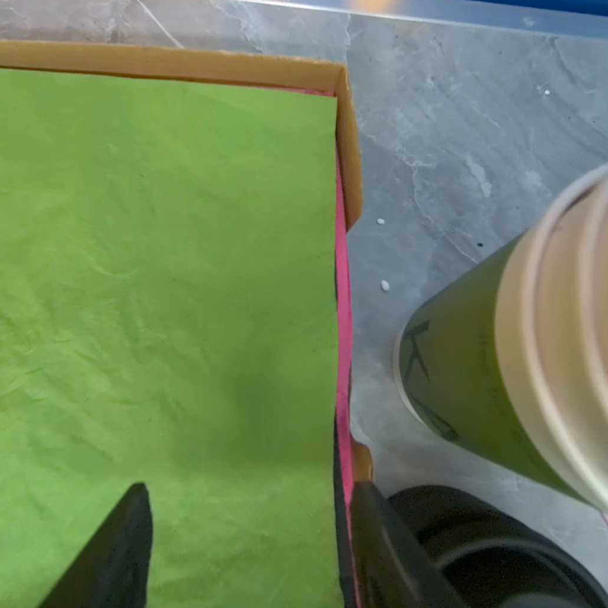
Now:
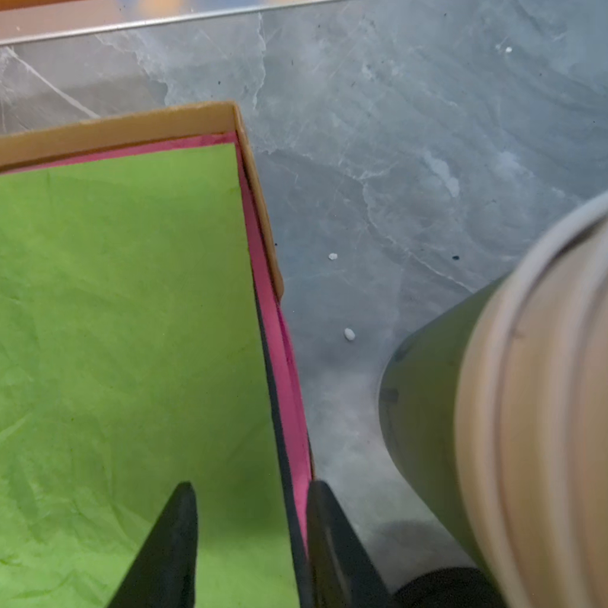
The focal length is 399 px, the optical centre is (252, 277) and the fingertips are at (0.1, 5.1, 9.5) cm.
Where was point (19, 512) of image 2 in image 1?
[125, 337]
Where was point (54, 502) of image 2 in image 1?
[154, 335]
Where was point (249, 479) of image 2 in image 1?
[312, 349]
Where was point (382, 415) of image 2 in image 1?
[402, 353]
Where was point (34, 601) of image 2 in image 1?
[126, 408]
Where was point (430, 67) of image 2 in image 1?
[482, 91]
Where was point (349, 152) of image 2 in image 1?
[406, 142]
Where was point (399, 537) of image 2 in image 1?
[400, 453]
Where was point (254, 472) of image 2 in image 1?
[317, 346]
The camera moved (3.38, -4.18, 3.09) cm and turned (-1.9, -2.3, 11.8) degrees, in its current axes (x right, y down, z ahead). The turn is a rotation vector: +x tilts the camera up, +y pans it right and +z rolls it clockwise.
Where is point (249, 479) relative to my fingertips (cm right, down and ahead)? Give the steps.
In image 1: (312, 349)
Lens distortion: small
Corrected for the turn = (312, 349) rotated by (1.9, 2.3, -11.8) degrees = (340, 321)
Parallax in y = 321 − 479 = -158 px
Pixels from centre = 321 − 277 = 44 px
Depth = (focal length × move down − pixels from centre × move ahead) / parallax = (399 × (-4.18) − 44 × 3.09) / (-158) = (-1667.82 − 135.96) / (-158) = -1803.78 / (-158) = 11.4 cm
Right of the camera ≈ -0.1 cm
Down from the camera ≈ 5.4 cm
From the fingertips = (right, down, depth) − fingertips = (-0.1, 5.4, 11.4) − (0.1, 5.1, 9.5) = (-0.2, 0.3, 1.9) cm
Between the fingers? no
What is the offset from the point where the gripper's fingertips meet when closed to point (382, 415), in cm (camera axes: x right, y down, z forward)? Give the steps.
In image 1: (402, 353)
Lens distortion: small
Corrected for the turn = (402, 353) rotated by (1.9, 2.3, -11.8) degrees = (431, 306)
Parallax in y = 306 − 415 = -109 px
Pixels from centre = 306 − 277 = 29 px
Depth = (focal length × move down − pixels from centre × move ahead) / parallax = (399 × (-4.18) − 29 × 3.09) / (-109) = (-1667.82 − 89.61) / (-109) = -1757.43 / (-109) = 16.1 cm
Right of the camera ≈ 5.3 cm
Down from the camera ≈ 5.2 cm
From the fingertips = (right, down, depth) − fingertips = (5.3, 5.2, 16.1) − (0.1, 5.1, 9.5) = (5.2, 0.1, 6.6) cm
Between the fingers? no
